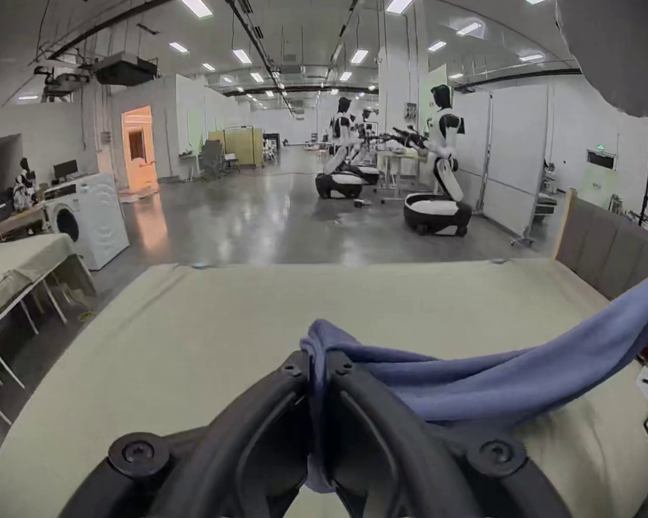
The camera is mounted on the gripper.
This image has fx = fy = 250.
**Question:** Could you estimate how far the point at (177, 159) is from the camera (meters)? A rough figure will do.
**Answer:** Roughly 5.4 m from the viewpoint.

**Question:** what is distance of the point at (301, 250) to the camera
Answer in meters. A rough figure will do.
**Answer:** Close to 2.2 m.

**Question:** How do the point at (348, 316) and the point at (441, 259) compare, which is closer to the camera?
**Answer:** the point at (348, 316)

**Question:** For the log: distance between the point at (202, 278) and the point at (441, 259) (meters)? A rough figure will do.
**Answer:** Looks like 1.9 m.

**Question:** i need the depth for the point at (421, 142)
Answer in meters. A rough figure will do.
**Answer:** Somewhere near 2.0 m.

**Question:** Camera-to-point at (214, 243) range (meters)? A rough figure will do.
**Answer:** 2.3 m, roughly.

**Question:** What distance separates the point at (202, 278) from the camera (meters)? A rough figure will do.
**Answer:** Somewhere near 0.8 m.

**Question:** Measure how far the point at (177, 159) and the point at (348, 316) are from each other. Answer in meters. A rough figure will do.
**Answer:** About 6.8 m.

